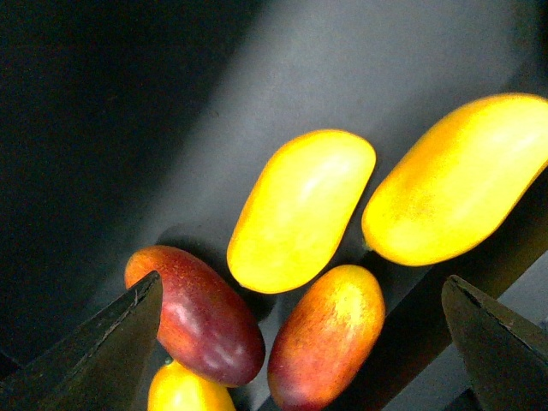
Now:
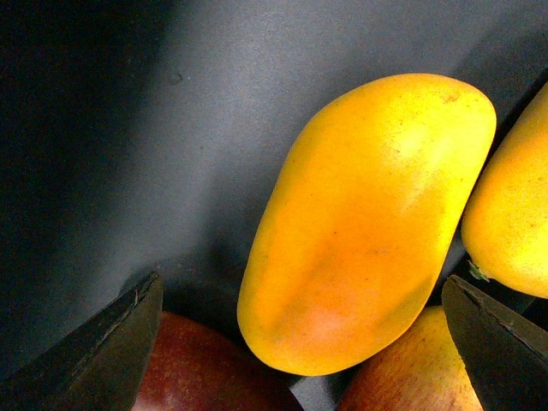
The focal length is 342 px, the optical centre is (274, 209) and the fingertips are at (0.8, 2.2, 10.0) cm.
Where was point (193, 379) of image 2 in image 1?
[195, 283]
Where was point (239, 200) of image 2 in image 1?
[240, 190]
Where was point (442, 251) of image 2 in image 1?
[338, 233]
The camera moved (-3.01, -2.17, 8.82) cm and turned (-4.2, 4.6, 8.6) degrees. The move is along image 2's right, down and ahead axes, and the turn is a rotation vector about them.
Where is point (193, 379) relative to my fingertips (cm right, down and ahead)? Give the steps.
In image 1: (195, 283)
Lens distortion: small
Corrected for the turn = (195, 283) rotated by (4.2, -4.6, -8.6) degrees = (177, 271)
Disparity in y = 271 - 379 = -108 px
Pixels from centre = 271 - 209 = 62 px
Depth = (focal length * move down - pixels from centre * move ahead) / disparity = (342 * (-2.17) - 62 * 8.82) / (-108) = (-742.14 - 546.84) / (-108) = -1288.98 / (-108) = 11.9 cm
Right of the camera = (x - centre x) * depth / focal length = (193 - 274) * 11.9 / 342 = -2.8 cm
Down from the camera = (y - centre y) * depth / focal length = (379 - 209) * 11.9 / 342 = 5.9 cm
Offset = (right, down, depth) - fingertips = (-2.8, 5.9, 11.9) - (0.8, 2.2, 10.0) = (-3.6, 3.7, 1.9) cm
Between the fingers? no
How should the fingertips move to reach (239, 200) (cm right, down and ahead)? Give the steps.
In image 1: (240, 190)
Lens distortion: small
Corrected for the turn = (240, 190) rotated by (4.2, -4.6, -8.6) degrees = (207, 172)
Disparity in x = 207 - 239 = -32 px
Pixels from centre = 207 - 274 = -67 px
Depth = (focal length * move right - pixels from centre * move ahead) / disparity = (342 * (-3.01) - (-67) * 8.82) / (-32) = (-1029.42 - (-590.94)) / (-32) = -438.48 / (-32) = 13.7 cm
Right of the camera = (x - centre x) * depth / focal length = (239 - 274) * 13.7 / 342 = -1.4 cm
Down from the camera = (y - centre y) * depth / focal length = (200 - 209) * 13.7 / 342 = -0.4 cm
Offset = (right, down, depth) - fingertips = (-1.4, -0.4, 13.7) - (0.8, 2.2, 10.0) = (-2.2, -2.6, 3.7) cm
Between the fingers? no
